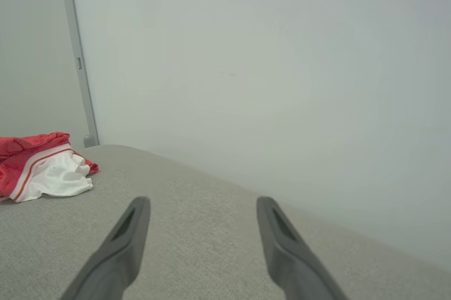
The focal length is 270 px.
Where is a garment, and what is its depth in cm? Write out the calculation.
Pixel: (19, 168)
Edge pixels: (14, 137), (24, 200)
Apparent span = √((24 − 14)² + (200 − 137)²) = 64 px
Actual span ≈ 9.9 cm
Depth = focal length × actual span ÷ apparent span = 270 × 9.9 ÷ 64 = 41.8 cm
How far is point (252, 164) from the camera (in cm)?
65.1
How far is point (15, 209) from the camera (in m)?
0.39
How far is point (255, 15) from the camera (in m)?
0.53
